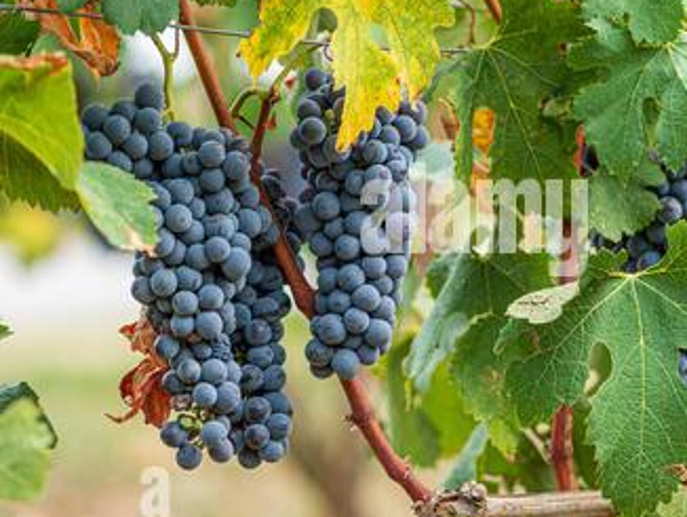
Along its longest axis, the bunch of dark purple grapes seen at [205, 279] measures 173 millimeters.
